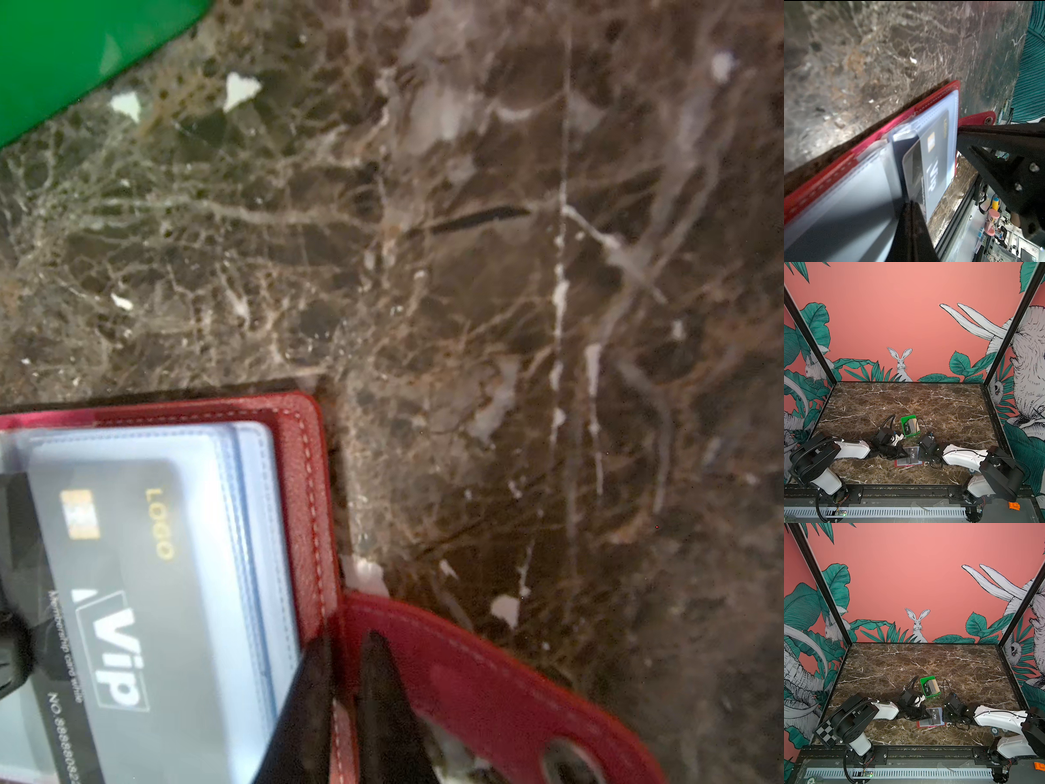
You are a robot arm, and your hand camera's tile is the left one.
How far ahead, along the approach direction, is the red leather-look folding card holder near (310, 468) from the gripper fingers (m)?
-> 0.015 meters.
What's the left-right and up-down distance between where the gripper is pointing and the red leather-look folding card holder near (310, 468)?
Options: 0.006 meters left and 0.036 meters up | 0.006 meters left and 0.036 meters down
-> 0.006 meters left and 0.036 meters up
